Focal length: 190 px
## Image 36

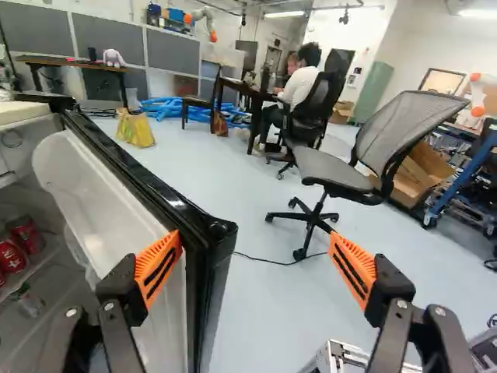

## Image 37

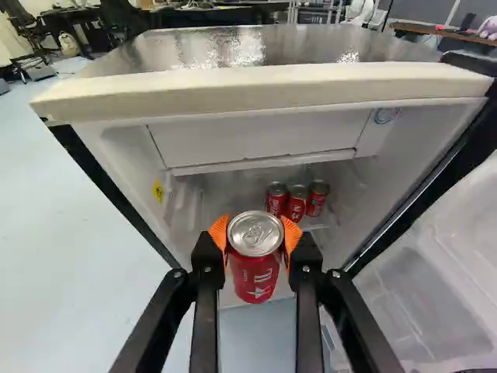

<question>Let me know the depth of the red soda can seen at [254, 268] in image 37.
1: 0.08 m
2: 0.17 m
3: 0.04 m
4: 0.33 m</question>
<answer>2</answer>
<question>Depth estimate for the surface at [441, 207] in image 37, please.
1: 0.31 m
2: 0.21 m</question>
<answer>2</answer>
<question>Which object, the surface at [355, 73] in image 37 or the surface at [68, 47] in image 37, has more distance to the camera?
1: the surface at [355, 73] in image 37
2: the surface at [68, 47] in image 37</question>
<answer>2</answer>
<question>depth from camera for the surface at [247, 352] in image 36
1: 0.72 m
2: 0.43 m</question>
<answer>1</answer>
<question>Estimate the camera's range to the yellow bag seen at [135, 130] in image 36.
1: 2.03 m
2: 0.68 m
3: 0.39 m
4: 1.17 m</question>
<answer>1</answer>
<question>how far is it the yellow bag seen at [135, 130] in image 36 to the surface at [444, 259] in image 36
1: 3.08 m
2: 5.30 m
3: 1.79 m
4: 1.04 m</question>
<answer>1</answer>
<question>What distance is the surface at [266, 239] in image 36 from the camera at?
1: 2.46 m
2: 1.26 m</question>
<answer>2</answer>
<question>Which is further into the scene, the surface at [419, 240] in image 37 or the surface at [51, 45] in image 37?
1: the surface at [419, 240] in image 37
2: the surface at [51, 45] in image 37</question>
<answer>2</answer>
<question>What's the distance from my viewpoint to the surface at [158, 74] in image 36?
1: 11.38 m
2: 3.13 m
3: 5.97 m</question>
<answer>2</answer>
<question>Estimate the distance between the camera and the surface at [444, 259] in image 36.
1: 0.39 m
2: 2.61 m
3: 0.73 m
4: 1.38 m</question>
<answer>4</answer>
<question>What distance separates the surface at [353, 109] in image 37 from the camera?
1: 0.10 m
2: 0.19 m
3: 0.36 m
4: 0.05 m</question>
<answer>2</answer>
